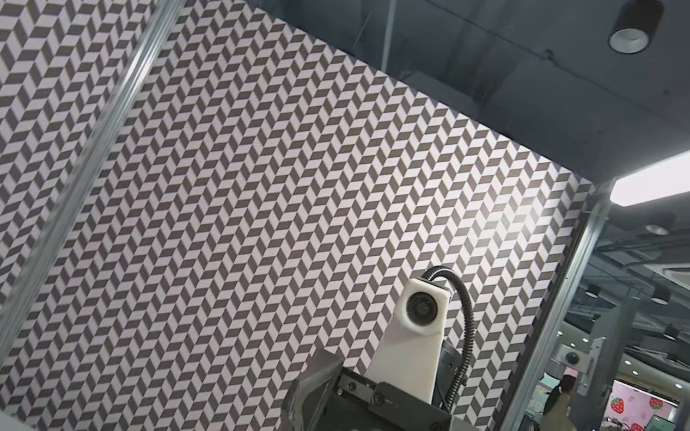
- Which has the lower depth value, point (346, 412) or point (288, 50)?
- Point (346, 412)
- Guess how far point (126, 394) is from the lens. No need to be exact.
- 738 millimetres
- Depth of point (521, 157) from the viewer? No need to be exact.
- 794 millimetres
- i need the depth for point (239, 429)
No need to be exact.
- 729 millimetres
- What distance separates point (333, 320) from the camera? No need to be exact.
- 754 millimetres
- Can you tell how far point (528, 208) is from the camera? No need to be exact.
- 778 millimetres
